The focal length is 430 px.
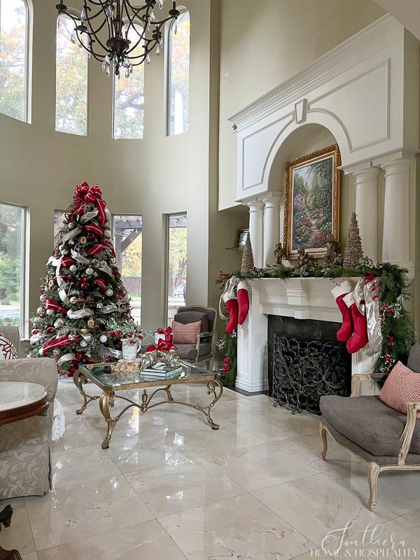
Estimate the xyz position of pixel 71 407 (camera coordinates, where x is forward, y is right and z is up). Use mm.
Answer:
(4582, -1465, -1354)

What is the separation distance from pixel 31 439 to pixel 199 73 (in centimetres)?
608

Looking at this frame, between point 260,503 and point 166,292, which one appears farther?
point 166,292

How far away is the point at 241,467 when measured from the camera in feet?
10.2

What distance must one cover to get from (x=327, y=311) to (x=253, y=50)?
12.4 feet

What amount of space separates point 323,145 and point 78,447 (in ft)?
12.9

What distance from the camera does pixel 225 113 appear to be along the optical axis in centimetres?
657

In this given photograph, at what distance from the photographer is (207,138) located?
673cm

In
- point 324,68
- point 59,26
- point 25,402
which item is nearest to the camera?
point 25,402

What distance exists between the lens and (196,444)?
3566 mm

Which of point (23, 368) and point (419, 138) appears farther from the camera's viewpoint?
point (419, 138)

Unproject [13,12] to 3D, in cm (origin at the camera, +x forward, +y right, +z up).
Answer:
(669, -304, 413)

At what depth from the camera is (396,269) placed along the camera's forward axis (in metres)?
3.66

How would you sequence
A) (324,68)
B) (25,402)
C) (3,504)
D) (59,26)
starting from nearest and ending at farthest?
(25,402) < (3,504) < (324,68) < (59,26)

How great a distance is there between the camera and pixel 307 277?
175 inches

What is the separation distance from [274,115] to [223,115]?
1539mm

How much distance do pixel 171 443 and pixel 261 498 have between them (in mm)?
1099

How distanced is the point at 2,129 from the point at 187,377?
4.91 meters

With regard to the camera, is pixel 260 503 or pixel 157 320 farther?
pixel 157 320

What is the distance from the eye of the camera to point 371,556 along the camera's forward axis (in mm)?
2111

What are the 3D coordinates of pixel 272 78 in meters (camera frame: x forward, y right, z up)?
(5.48, 0.79, 2.56)

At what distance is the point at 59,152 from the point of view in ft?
23.3

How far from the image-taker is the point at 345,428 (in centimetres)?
284
